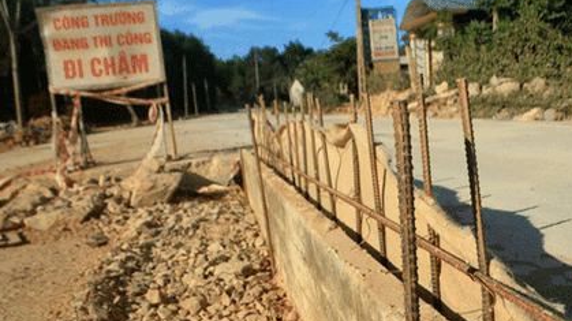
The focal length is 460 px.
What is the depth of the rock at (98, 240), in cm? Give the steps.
Edges: (86, 239), (108, 240)
True size ≈ 27.8 cm
Apparent size = √((108 − 86)² + (240 − 239)²) = 22 px
Distance from the camera = focal length × true size / apparent size = 460 × 27.8 / 22 = 581.3 cm
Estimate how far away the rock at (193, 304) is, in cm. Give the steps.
Edges: (180, 304), (206, 304)
True size ≈ 23.4 cm
Apparent size = 206 − 180 = 26 px
Distance from the camera = focal length × true size / apparent size = 460 × 23.4 / 26 = 414.0 cm
